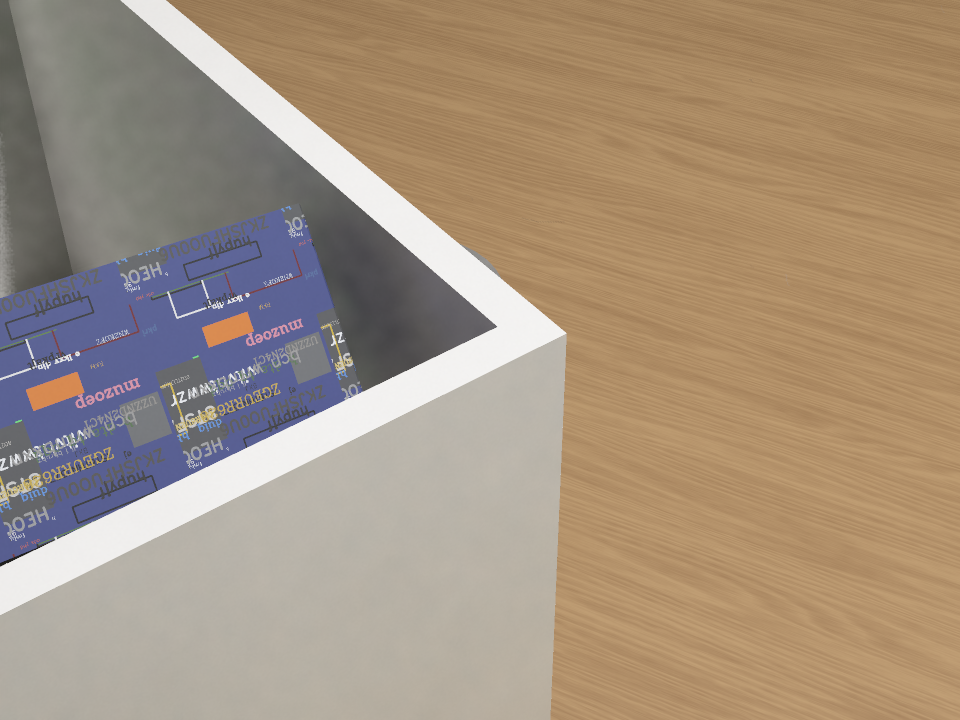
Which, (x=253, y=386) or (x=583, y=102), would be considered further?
(x=583, y=102)

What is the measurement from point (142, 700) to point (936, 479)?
1.357 ft

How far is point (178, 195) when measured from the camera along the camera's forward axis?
600 mm

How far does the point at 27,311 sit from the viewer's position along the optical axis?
0.398 meters

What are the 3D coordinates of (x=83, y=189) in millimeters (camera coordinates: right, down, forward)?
(-187, -80, 709)

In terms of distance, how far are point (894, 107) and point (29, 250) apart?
51.4cm

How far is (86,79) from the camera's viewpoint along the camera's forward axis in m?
0.637

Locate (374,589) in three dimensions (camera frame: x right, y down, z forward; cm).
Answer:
(-3.0, 6.6, 42.9)

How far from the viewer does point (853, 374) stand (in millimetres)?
734

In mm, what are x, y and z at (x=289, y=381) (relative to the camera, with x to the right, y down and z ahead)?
(-55, 6, 435)

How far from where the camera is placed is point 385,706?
467 millimetres

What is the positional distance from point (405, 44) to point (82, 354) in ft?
1.998

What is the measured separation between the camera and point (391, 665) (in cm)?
45.7

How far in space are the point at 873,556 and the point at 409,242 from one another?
0.299 m

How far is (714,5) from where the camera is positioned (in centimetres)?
101.2

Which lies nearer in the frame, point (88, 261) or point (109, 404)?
point (109, 404)

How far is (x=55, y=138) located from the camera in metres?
0.713

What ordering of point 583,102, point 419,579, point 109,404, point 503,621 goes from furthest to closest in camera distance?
point 583,102
point 503,621
point 419,579
point 109,404

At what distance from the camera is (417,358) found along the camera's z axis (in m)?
0.474

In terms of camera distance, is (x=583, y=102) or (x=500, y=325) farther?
(x=583, y=102)

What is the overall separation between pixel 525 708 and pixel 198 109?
0.799 feet

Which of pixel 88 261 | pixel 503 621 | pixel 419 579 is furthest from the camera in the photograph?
pixel 88 261

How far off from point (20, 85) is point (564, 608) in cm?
35.5
